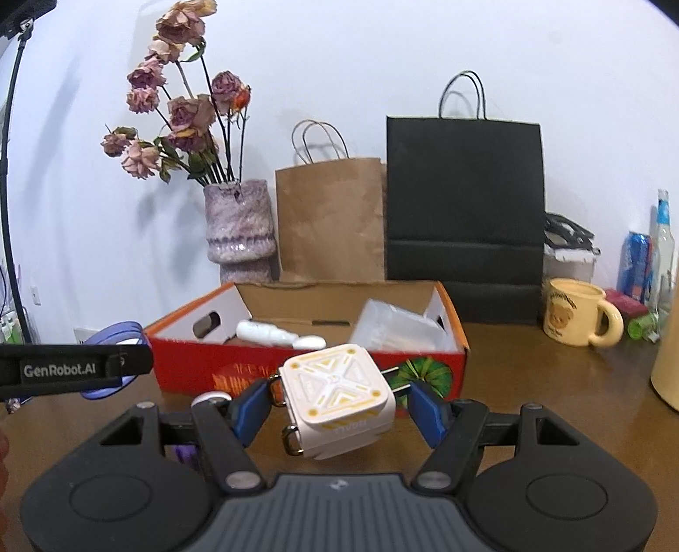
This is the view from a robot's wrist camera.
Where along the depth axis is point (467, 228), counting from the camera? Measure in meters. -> Around 0.470 m.
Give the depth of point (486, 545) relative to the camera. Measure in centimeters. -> Around 3.4 cm.
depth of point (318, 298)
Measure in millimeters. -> Around 504 mm.
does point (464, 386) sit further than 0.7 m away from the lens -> No.
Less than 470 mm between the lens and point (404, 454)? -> Yes.
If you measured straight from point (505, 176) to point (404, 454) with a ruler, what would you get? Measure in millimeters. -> Around 415 mm.
